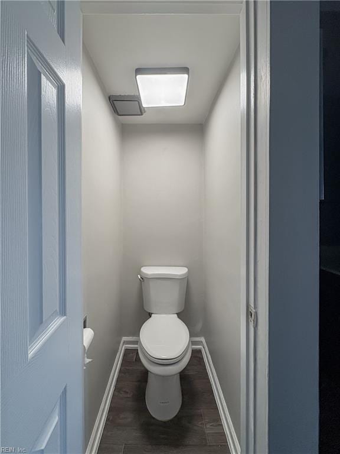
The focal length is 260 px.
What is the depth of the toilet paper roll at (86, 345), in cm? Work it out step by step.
Edges: (85, 327), (84, 368)
Actual size ≈ 17.7 cm
Apparent size = sqrt((85 - 84)^2 + (368 - 327)^2) = 41 px
Depth = focal length * actual size / apparent size = 260 * 17.7 / 41 = 112.2 cm
